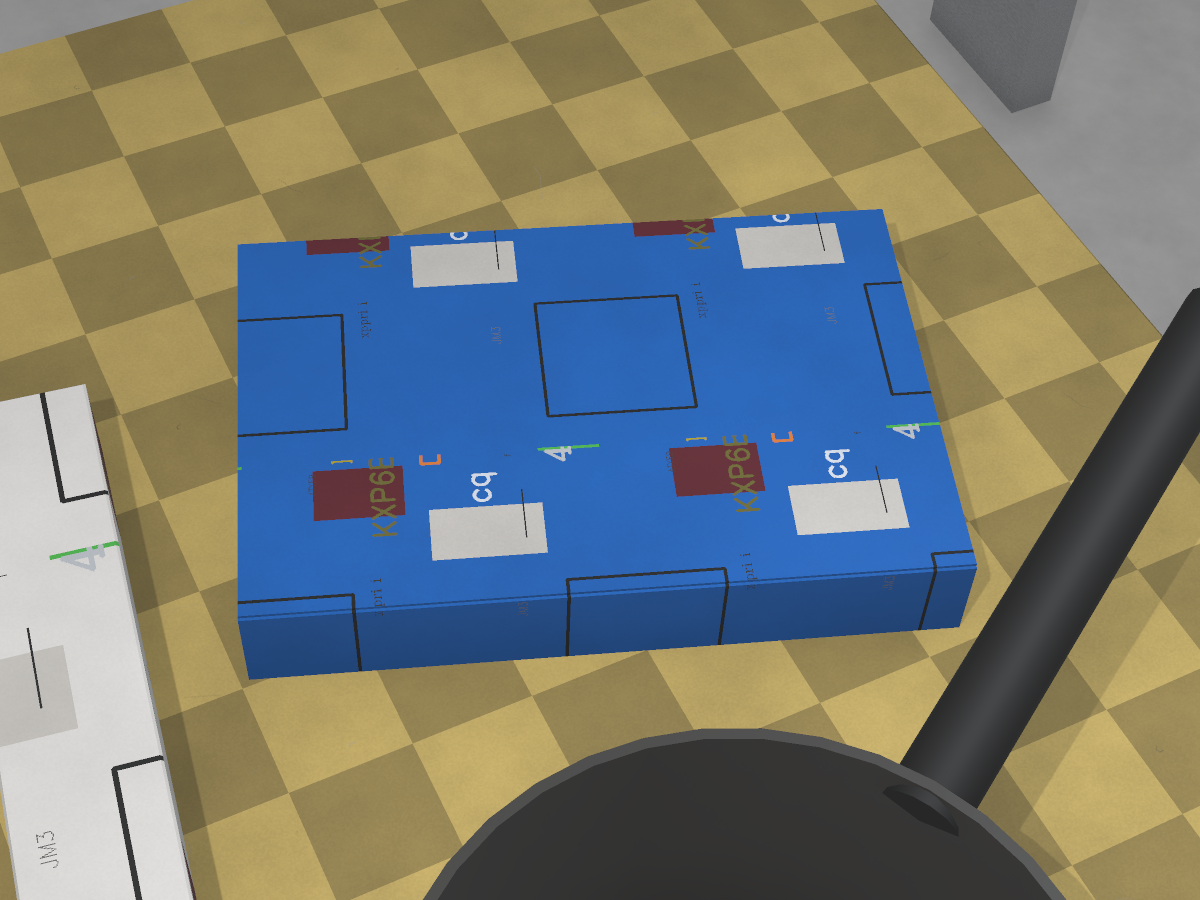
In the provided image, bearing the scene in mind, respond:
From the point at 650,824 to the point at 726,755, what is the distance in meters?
0.04

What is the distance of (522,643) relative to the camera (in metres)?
0.63

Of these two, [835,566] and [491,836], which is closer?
[491,836]

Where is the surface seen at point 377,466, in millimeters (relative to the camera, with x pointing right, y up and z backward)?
(-69, -5, -638)

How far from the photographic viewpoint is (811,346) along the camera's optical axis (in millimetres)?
673

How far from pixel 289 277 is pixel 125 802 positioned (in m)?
0.20

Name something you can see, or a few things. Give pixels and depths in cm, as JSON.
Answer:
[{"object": "book", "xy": [585, 444], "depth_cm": 64.5}]

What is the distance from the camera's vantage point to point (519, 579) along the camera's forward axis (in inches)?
24.14

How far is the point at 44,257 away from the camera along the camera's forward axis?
0.73 metres

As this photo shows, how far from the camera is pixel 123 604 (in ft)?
1.97

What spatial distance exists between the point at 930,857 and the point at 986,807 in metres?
0.09

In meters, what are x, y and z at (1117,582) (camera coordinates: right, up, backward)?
(0.165, -0.042, -0.660)

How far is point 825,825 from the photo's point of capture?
1.758 feet

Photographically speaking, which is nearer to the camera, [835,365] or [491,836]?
[491,836]

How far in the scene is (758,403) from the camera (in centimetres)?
65.8

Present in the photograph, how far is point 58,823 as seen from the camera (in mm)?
555

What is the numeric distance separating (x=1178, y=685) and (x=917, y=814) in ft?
0.53

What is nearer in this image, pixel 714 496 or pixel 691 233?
pixel 714 496
